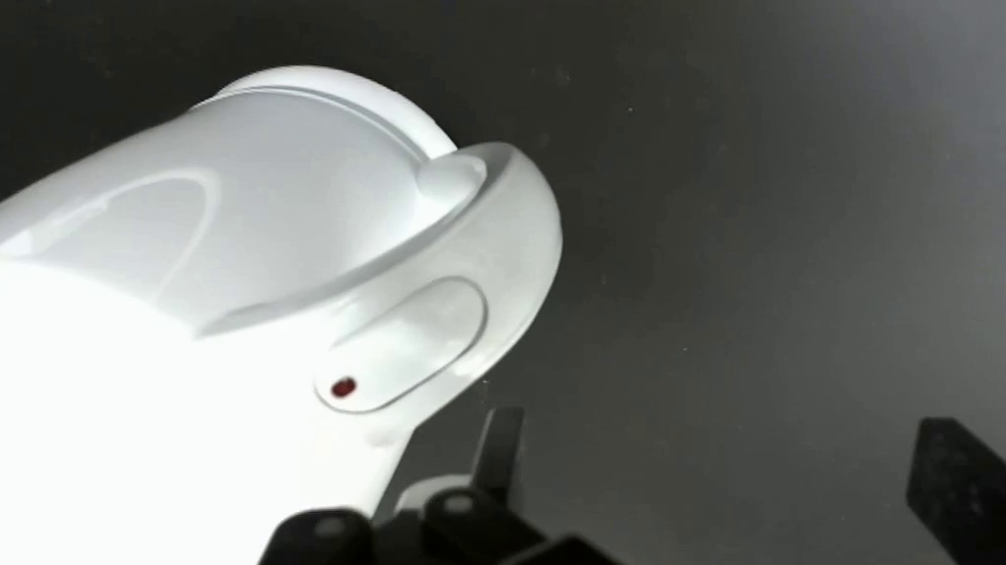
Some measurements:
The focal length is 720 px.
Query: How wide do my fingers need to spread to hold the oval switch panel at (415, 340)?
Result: 0.017 m
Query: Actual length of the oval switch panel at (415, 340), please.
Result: 0.040 m
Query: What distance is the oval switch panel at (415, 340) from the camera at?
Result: 0.153 m
